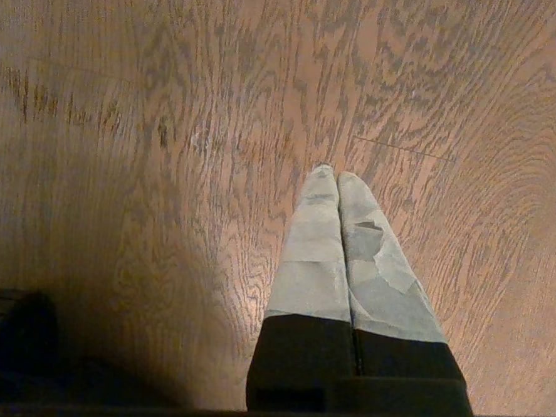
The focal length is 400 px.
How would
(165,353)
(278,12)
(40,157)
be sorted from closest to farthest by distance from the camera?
(278,12) < (40,157) < (165,353)

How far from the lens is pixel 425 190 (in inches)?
20.51

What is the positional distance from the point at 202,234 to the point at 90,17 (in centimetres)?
29.2

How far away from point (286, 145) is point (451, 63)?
22.2 centimetres

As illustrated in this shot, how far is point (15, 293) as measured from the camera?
1.755ft

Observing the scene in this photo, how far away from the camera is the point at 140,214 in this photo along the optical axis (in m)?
0.547

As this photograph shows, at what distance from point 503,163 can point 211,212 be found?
15.26 inches

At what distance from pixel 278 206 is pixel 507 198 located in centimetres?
30.5

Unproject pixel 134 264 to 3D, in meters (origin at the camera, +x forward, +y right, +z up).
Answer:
(0.571, -0.198, -0.079)

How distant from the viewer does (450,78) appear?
0.474 meters

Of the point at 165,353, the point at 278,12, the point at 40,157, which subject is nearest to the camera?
the point at 278,12

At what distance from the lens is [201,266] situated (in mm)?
568

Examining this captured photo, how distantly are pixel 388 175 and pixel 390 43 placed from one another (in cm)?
16.1

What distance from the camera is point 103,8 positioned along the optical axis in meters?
0.467

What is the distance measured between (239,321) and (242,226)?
0.149m

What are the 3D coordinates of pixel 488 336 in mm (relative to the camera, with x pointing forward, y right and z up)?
(585, 316, -192)

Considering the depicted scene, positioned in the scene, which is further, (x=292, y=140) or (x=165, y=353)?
(x=165, y=353)

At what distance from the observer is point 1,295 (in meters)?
0.528

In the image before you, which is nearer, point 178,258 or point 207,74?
point 207,74

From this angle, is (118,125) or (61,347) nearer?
(118,125)

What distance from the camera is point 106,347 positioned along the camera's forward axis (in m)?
0.616

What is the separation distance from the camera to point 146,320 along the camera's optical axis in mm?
599

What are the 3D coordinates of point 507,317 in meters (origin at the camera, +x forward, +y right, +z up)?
(0.574, 0.339, -0.161)
